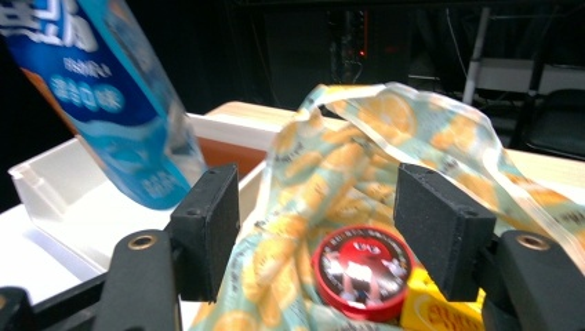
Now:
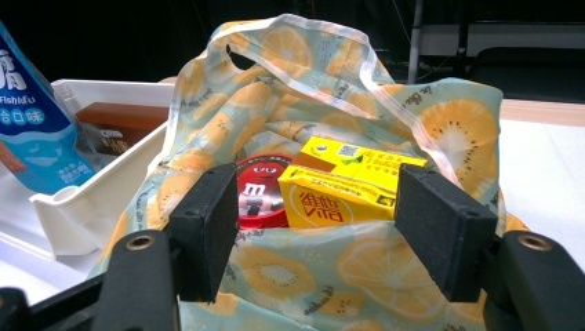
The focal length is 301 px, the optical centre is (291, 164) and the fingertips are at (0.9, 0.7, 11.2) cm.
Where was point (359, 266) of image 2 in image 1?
out of view
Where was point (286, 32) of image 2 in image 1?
[390, 99]
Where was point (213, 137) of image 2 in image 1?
[309, 201]
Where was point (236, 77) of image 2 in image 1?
[329, 135]
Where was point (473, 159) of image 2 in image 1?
out of view
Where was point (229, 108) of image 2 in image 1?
[325, 171]
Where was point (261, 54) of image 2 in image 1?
[358, 116]
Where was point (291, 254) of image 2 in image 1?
out of view
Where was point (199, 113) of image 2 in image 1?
[292, 171]
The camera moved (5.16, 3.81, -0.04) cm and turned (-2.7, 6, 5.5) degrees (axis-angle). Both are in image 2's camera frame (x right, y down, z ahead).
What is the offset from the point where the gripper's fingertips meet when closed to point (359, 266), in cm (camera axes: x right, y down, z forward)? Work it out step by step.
Match in image 1: out of view, so can't triangulate
Estimated depth ≈ 13.8 cm
Right of the camera = (x − centre x) × depth / focal length = (359 − 291) × 13.8 / 301 = 3.1 cm
Down from the camera = (y − centre y) × depth / focal length = (266 − 164) × 13.8 / 301 = 4.7 cm
From the fingertips = (right, down, depth) − fingertips = (3.1, 4.7, 13.8) − (0.9, 0.7, 11.2) = (2.2, 4.0, 2.6) cm
If I closed now, would that point be between the fingertips? no
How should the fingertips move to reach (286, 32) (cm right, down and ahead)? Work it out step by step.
Match in image 1: (390, 99)
Lens distortion: small
Corrected for the turn = (390, 99) rotated by (2.7, -6, -5.5) degrees = (350, 78)
Disparity in x = 350 − 286 = 64 px
Pixels from centre = 350 − 291 = 59 px
Depth = (focal length × move right − pixels from centre × move ahead) / disparity = (301 × 5.16 − 59 × (-0.04)) / 64 = (1553.16 − (-2.36)) / 64 = 1555.52 / 64 = 24.3 cm
Right of the camera = (x − centre x) × depth / focal length = (286 − 291) × 24.3 / 301 = -0.4 cm
Down from the camera = (y − centre y) × depth / focal length = (32 − 164) × 24.3 / 301 = -10.7 cm
From the fingertips = (right, down, depth) − fingertips = (-0.4, -10.7, 24.3) − (0.9, 0.7, 11.2) = (-1.3, -11.4, 13.1) cm
If I closed now, would that point be between the fingertips? no
